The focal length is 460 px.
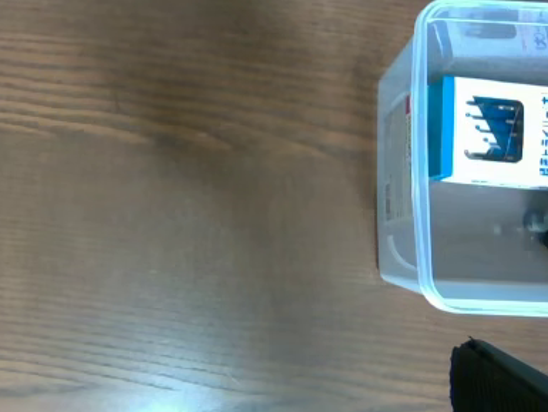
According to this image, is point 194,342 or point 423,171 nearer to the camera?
point 423,171

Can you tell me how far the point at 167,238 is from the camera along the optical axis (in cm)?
34.0

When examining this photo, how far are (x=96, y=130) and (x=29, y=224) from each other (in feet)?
0.28

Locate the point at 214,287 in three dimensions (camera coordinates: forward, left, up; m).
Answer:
(0.342, 0.045, -0.060)

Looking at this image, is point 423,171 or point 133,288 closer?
point 423,171

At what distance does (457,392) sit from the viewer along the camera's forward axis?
0.10m

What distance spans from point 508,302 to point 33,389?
12.46 inches

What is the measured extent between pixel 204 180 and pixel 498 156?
0.725ft

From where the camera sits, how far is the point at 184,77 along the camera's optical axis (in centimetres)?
35.6

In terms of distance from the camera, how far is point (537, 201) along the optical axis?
388mm

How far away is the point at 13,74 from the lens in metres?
0.34

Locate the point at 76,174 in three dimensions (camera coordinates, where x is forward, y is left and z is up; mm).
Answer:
(334, 150, 24)

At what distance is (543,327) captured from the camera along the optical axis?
1.240 feet

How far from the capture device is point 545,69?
0.39m

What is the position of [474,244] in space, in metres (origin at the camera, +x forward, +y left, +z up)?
(0.377, -0.154, -0.030)

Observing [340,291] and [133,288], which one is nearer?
[133,288]

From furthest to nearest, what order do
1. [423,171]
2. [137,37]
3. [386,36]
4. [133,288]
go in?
[386,36]
[137,37]
[133,288]
[423,171]

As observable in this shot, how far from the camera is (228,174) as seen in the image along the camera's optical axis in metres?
0.35

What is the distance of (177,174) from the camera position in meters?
0.35

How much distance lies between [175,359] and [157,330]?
1.00 inches

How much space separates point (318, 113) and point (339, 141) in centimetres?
2.8

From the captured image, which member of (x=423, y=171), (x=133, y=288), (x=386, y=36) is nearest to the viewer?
(x=423, y=171)

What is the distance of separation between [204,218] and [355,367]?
0.514 ft
